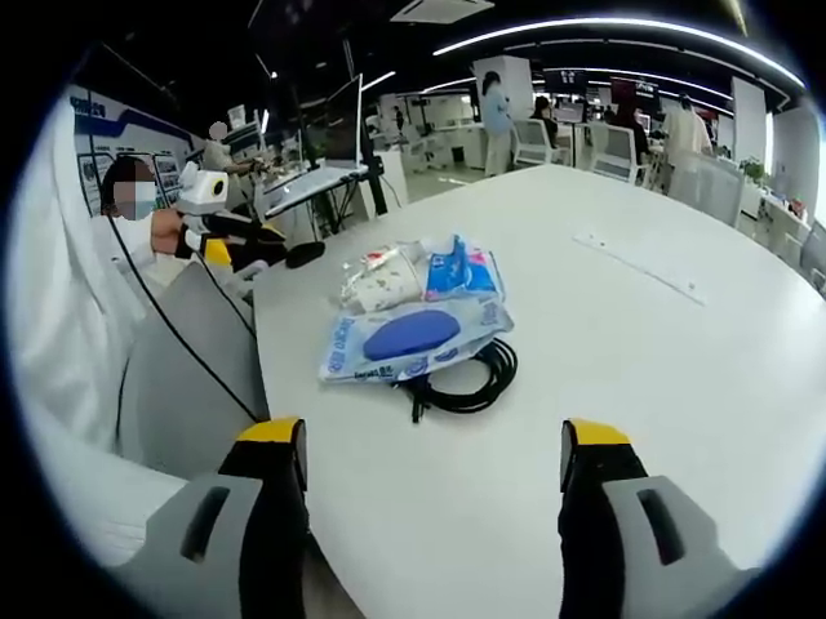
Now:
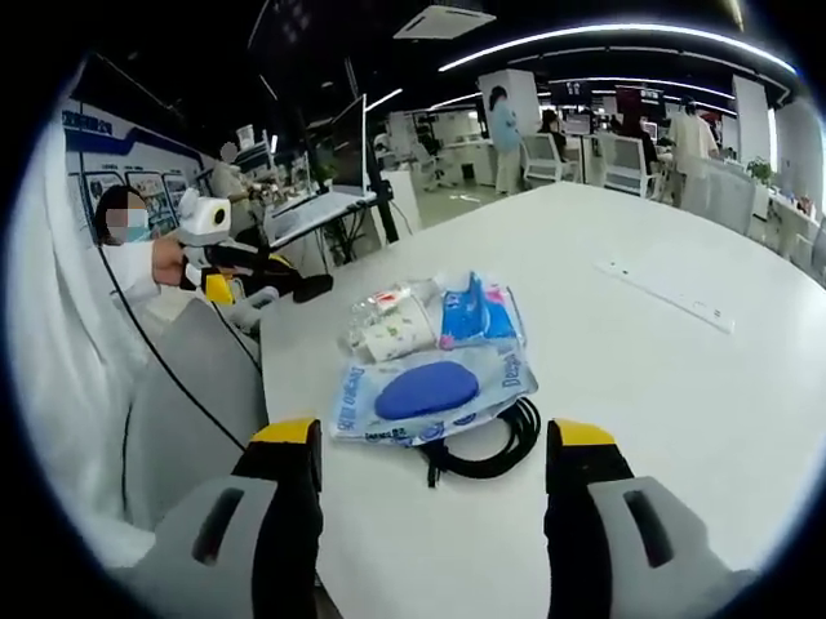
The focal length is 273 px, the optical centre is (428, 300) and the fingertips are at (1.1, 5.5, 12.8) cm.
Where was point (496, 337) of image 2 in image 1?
[477, 289]
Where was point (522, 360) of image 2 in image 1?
[499, 305]
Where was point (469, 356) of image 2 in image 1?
[451, 305]
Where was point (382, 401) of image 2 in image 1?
[370, 345]
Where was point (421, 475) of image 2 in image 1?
[406, 410]
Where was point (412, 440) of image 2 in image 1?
[398, 375]
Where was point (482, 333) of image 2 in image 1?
[464, 285]
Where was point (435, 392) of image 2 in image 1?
[420, 334]
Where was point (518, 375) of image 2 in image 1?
[495, 316]
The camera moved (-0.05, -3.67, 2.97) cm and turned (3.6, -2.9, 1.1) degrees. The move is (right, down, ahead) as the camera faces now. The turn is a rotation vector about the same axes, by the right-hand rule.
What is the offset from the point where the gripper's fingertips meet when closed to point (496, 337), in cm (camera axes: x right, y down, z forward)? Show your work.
Match in image 1: (477, 289)
Lens distortion: small
Corrected for the turn = (477, 289) rotated by (-3.6, 2.9, -1.1) degrees = (491, 305)
Parallax in y = 305 - 337 = -32 px
Pixels from centre = 305 - 300 = 5 px
Depth = (focal length * move down - pixels from centre * move ahead) / parallax = (273 * (-3.67) - 5 * 2.97) / (-32) = (-1001.91 - 14.85) / (-32) = -1016.76 / (-32) = 31.8 cm
Right of the camera ~ 8.2 cm
Down from the camera ~ 4.4 cm
From the fingertips = (right, down, depth) - fingertips = (8.2, 4.4, 31.8) - (1.1, 5.5, 12.8) = (7.1, -1.1, 19.0) cm
If I closed now, would that point be between the fingertips? no
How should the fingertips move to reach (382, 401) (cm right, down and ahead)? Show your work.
Match in image 1: (370, 345)
Lens distortion: too large to triangulate
Estimated depth ~ 27.3 cm
Right of the camera ~ -4.8 cm
Down from the camera ~ 10.8 cm
From the fingertips = (right, down, depth) - fingertips = (-4.8, 10.8, 27.3) - (1.1, 5.5, 12.8) = (-5.9, 5.3, 14.5) cm
If I closed now, would that point be between the fingertips? no
